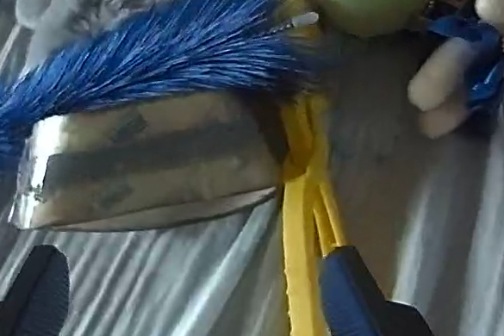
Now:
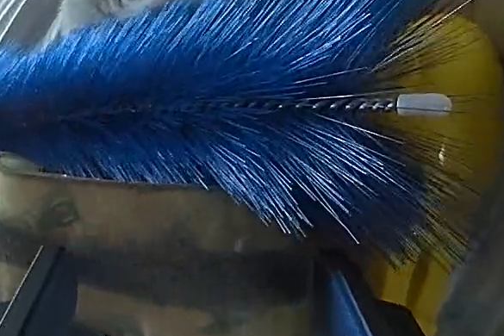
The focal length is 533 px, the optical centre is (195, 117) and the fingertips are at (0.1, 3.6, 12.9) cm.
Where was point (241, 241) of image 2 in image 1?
[239, 112]
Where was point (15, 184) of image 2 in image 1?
[92, 119]
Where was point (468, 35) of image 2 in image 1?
out of view
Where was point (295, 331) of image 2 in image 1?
[270, 162]
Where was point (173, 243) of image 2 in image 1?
[209, 122]
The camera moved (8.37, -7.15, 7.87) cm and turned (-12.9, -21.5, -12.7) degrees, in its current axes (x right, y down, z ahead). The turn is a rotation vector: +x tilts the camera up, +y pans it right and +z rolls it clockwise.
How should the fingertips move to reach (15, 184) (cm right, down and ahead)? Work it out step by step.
Same point in image 1: (92, 119)
Lens distortion: small
With the camera's turn undone = (92, 119) rotated by (12.9, 21.5, 12.7) degrees = (310, -4)
Disparity in x = 310 - 15 = 295 px
Pixels from centre = 310 - 195 = 115 px
Depth = (focal length * move right - pixels from centre * move ahead) / disparity = (533 * 8.37 - 115 * 7.87) / 295 = (4461.21 - 905.05) / 295 = 3556.16 / 295 = 12.1 cm
Right of the camera ~ -4.3 cm
Down from the camera ~ 1.6 cm
From the fingertips = (right, down, depth) - fingertips = (-4.3, 1.6, 12.1) - (0.1, 3.6, 12.9) = (-4.4, -2.0, -0.8) cm
Between the fingers? no
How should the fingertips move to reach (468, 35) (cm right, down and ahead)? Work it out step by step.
Same point in image 1: out of view, so can't triangulate
Depth ~ 12.0 cm
Right of the camera ~ 6.8 cm
Down from the camera ~ -2.1 cm
From the fingertips = (right, down, depth) - fingertips = (6.8, -2.1, 12.0) - (0.1, 3.6, 12.9) = (6.7, -5.7, -0.9) cm
Between the fingers? no
